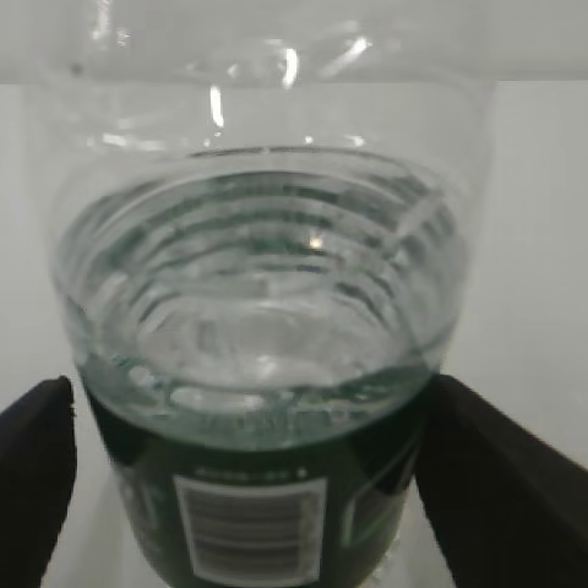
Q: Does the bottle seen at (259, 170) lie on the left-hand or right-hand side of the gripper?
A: Right.
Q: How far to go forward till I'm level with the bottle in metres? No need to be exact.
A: Roughly 0.18 m.
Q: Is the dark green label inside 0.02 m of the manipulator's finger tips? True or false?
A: False.
